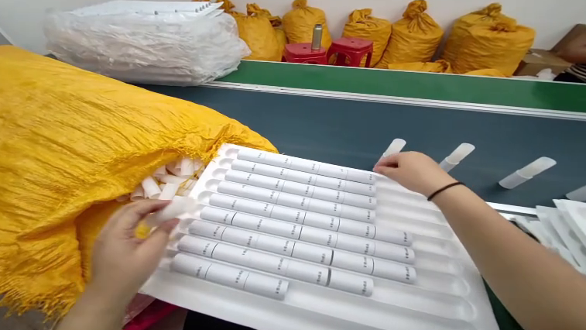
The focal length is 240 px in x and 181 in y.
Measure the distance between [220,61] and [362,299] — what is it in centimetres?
82.4

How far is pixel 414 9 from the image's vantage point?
173.9 centimetres

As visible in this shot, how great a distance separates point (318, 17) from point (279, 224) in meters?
2.241

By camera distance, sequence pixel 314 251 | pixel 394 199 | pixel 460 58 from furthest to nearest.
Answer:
1. pixel 460 58
2. pixel 394 199
3. pixel 314 251

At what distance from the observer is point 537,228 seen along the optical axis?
1.416ft

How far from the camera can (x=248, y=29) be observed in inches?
62.59

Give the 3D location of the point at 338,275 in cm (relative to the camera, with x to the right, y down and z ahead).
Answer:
(5.6, 18.3, 34.1)

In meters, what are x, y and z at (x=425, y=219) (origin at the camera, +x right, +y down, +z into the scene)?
(0.206, 0.110, 0.409)

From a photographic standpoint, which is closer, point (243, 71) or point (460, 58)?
point (243, 71)

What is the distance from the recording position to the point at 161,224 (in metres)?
0.304

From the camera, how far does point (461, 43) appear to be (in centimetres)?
187.6

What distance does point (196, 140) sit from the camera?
1.448 ft

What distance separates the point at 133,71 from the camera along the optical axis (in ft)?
2.171

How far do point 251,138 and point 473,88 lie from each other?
946 mm

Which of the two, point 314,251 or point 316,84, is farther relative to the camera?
point 316,84

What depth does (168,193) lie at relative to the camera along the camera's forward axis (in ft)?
1.393

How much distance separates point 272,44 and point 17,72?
1.724 m

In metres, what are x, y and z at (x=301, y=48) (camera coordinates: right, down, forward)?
(0.063, -1.092, 1.579)

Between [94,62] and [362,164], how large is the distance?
0.836 meters

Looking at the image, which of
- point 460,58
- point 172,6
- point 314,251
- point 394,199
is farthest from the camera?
point 460,58

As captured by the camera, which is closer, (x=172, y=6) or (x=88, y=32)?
(x=88, y=32)

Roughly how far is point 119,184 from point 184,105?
10.20 inches

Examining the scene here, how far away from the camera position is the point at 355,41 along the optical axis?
1.792 metres
